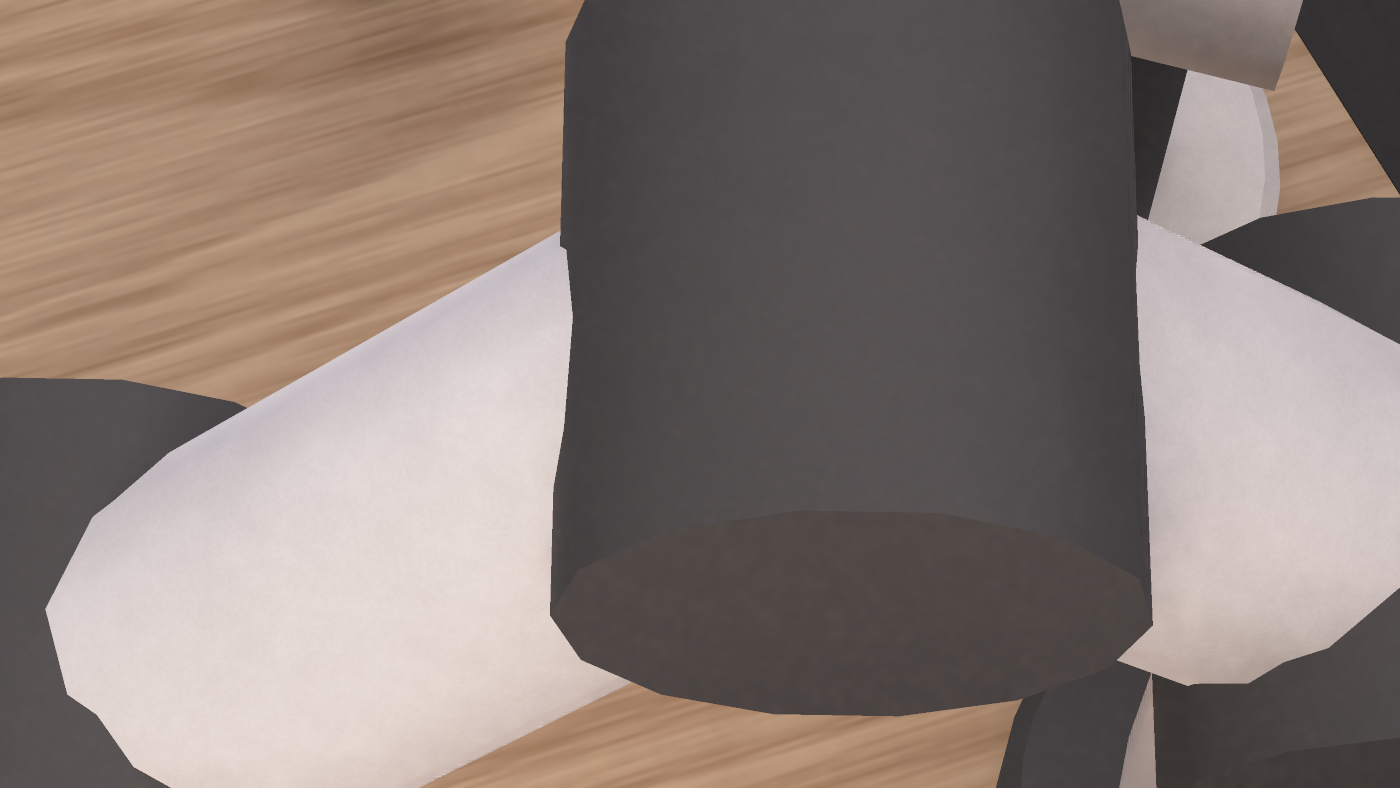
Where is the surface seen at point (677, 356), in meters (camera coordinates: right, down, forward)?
(-0.003, -0.005, 0.557)

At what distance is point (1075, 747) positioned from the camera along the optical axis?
2.708 ft

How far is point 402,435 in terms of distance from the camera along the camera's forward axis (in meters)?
0.601

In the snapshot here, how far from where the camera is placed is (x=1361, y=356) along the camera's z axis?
2.093ft

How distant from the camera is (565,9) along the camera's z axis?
93.5 cm

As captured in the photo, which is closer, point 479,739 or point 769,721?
point 479,739

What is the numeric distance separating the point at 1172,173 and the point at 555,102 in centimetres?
15.0

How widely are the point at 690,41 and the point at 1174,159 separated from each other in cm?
32.4

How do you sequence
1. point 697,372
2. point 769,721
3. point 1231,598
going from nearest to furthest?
1. point 697,372
2. point 1231,598
3. point 769,721

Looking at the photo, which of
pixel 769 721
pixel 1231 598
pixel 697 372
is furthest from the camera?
pixel 769 721

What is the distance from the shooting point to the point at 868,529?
0.546 m

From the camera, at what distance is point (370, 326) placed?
901mm

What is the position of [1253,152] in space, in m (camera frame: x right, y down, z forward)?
(0.126, -0.055, 0.882)

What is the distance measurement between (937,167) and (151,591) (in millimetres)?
152

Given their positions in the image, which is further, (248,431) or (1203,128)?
(1203,128)

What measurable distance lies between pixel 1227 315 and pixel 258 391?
1.112 feet

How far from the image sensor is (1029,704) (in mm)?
831

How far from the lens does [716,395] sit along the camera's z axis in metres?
0.552

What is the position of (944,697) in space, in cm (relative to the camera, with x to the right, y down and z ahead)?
(3.8, 4.8, 61.1)

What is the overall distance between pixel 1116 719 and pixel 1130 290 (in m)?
0.259

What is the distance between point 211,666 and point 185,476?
0.109 ft

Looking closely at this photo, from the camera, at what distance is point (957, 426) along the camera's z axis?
546 millimetres
